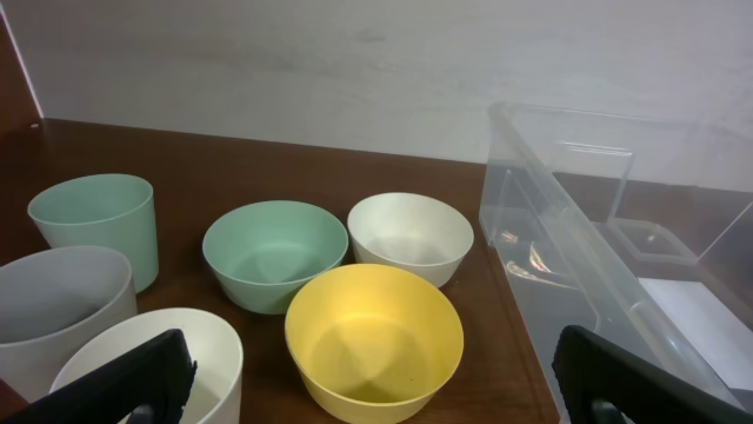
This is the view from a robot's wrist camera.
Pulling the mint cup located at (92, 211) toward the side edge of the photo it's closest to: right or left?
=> left
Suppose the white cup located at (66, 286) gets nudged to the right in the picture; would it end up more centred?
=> yes
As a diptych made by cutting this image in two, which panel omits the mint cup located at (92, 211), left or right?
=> right
